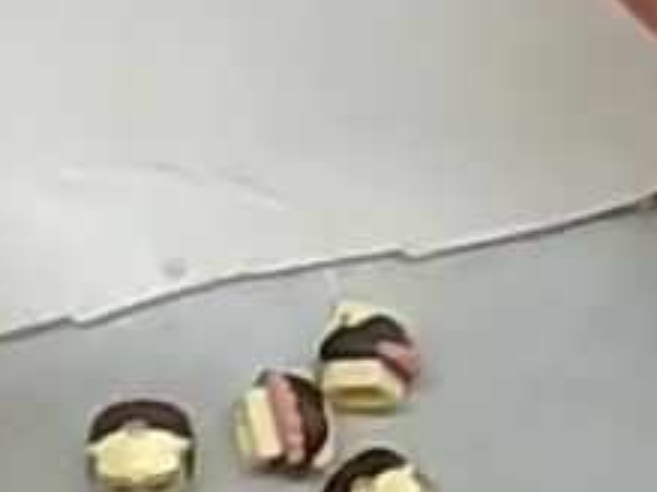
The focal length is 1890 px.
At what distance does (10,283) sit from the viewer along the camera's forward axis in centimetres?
30.7

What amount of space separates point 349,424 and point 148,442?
32 millimetres

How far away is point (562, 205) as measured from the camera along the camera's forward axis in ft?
0.999

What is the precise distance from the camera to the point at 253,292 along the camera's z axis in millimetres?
307

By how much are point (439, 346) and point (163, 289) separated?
45 mm

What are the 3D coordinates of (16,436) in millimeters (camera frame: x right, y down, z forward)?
(-49, 30, 306)

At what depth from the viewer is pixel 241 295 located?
0.307 m

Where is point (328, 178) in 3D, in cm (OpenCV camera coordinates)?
(0.0, -1.1, 30.8)

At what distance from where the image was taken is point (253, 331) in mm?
307

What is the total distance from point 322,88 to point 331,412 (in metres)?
0.053

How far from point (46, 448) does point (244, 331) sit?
0.036 metres

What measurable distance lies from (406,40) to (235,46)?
1.09 inches

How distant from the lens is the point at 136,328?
308 millimetres

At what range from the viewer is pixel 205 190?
1.011 feet

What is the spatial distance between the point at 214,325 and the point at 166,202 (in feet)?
0.070

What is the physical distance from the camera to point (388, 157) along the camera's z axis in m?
0.307

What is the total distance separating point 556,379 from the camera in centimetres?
30.3

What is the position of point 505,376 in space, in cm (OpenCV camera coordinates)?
(2.9, 2.1, 30.3)
